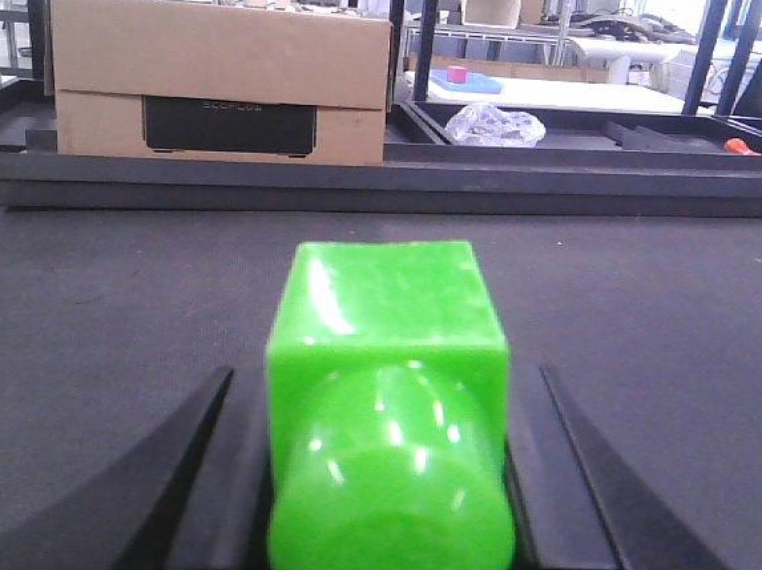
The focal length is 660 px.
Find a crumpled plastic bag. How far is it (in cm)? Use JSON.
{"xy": [495, 125], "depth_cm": 174.1}
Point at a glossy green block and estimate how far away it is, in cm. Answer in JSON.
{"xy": [383, 318], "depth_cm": 9.2}
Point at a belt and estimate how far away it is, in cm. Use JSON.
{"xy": [99, 292], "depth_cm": 71.5}
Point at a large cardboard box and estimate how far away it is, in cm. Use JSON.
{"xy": [218, 84], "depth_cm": 91.0}
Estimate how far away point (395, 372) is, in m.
0.085
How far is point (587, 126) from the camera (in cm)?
201.2
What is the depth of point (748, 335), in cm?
77.0
